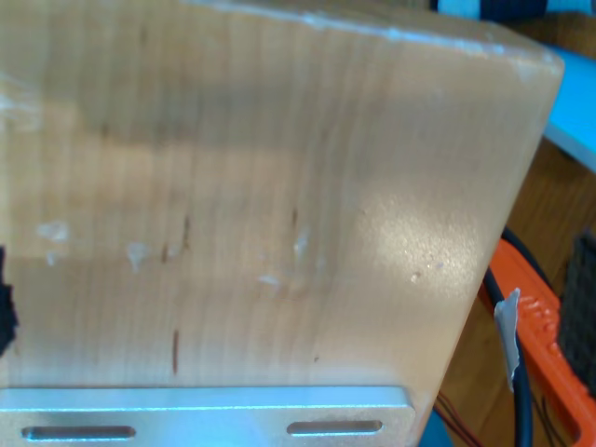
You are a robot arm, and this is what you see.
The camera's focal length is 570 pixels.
**Question:** Based on this photo, what's the distance between pixel <155, 349> and pixel <357, 285>?
[a] 4.5 in [b] 8.0 in [c] 2.5 in
**Answer:** c

**Question:** Of pixel <303, 336> and pixel <259, 140>, is the latter farther from the camera?
[a] No [b] Yes
**Answer:** a

**Question:** Quick one: depth of pixel <19, 191>?
[a] 3.6 in [b] 2.3 in [c] 5.4 in
**Answer:** c

**Question:** what is distance of pixel <242, 151> to the camera
[a] 3.4 in [b] 15.4 in [c] 5.6 in [d] 9.3 in
**Answer:** c

